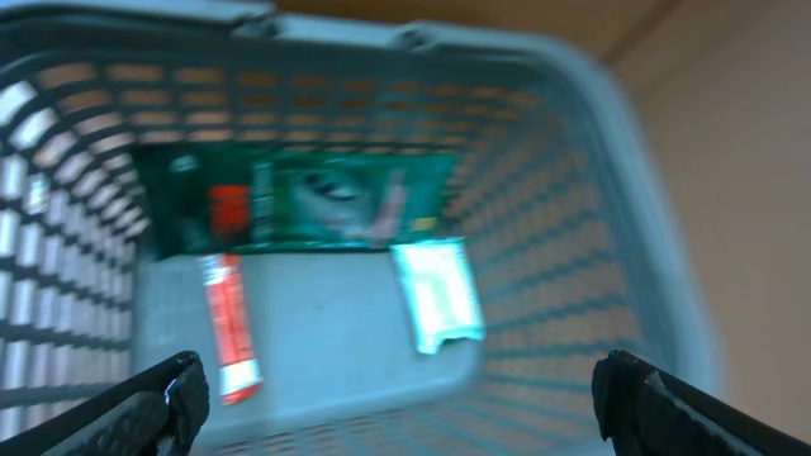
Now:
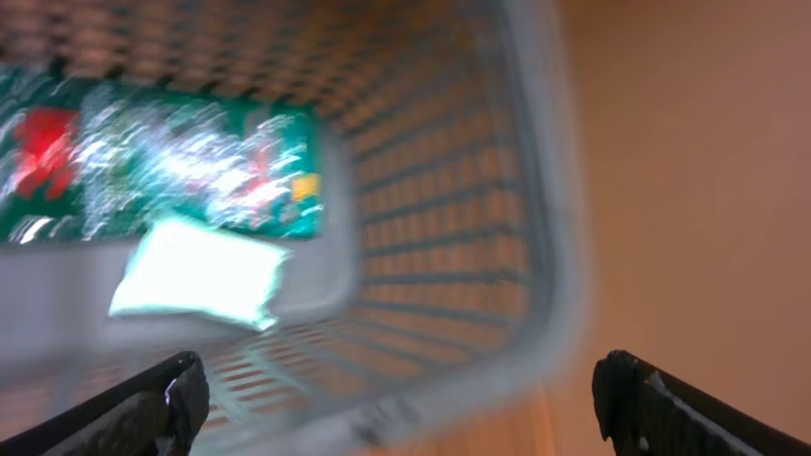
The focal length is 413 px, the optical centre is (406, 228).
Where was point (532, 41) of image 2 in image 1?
[611, 122]
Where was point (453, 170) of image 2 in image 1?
[555, 245]
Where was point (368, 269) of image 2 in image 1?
[489, 343]
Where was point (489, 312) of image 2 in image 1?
hidden
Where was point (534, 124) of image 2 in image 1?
[625, 197]
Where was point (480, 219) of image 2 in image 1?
[588, 291]
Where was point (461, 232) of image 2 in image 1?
[572, 304]
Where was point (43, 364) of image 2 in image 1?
[236, 436]
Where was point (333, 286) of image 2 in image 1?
[458, 362]
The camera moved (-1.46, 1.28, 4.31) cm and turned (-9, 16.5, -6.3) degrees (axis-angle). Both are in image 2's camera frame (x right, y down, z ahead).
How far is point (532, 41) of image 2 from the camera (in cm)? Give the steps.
Match in image 1: (611, 122)
Lens distortion: small
Without the rotation = (611, 122) rotated by (9, -16.5, 6.3) degrees = (497, 80)
Shift in y = 80 - 41 = 39 px
Pixels from centre = 80 - 228 = -148 px
Depth = (focal length · move down - pixels from centre · move ahead) / shift = (413 · 1.28 - (-148) · 4.31) / 39 = (528.64 - (-637.88)) / 39 = 1166.52 / 39 = 29.9 cm
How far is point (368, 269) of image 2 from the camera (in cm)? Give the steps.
Match in image 1: (489, 343)
Lens distortion: small
Without the rotation = (489, 343) rotated by (9, -16.5, 6.3) degrees = (359, 276)
Shift in x = 359 - 368 = -9 px, too small to triangulate
Estimated depth ≈ 43.1 cm
